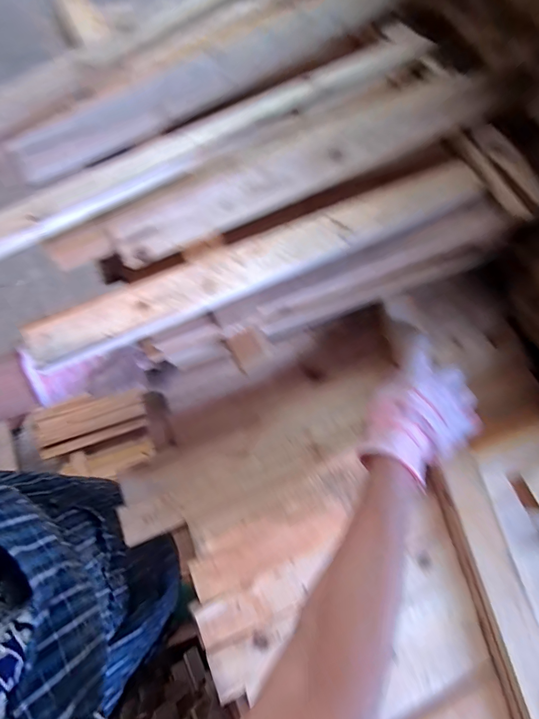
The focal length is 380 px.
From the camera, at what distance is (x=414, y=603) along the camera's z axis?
40.7cm

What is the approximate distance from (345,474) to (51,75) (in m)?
0.545

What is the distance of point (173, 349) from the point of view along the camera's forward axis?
1.291 feet

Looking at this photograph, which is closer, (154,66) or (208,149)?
(208,149)

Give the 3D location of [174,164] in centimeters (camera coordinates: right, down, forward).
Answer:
(-9.5, -19.5, 37.8)

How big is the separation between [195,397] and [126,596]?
0.863 feet

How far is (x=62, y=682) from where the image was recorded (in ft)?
0.784

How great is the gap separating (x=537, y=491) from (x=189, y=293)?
400 millimetres

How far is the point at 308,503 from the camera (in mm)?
431

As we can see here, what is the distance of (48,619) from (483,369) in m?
0.523

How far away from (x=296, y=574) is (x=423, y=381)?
0.832 ft

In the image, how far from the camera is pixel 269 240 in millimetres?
371

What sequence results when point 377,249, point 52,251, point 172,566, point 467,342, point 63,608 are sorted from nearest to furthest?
point 63,608
point 52,251
point 377,249
point 467,342
point 172,566

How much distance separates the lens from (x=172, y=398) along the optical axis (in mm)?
470

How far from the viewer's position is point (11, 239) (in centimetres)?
34.1

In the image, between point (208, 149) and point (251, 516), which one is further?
point (251, 516)

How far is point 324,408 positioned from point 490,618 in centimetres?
27.0

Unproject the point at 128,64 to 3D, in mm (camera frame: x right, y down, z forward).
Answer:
(-158, -329, 420)

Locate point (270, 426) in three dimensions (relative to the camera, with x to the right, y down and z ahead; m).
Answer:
(0.002, 0.083, 0.468)

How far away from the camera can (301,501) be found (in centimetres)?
43.3

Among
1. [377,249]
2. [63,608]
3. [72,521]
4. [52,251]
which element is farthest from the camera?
[72,521]

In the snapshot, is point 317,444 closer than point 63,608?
No

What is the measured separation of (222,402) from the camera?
472mm
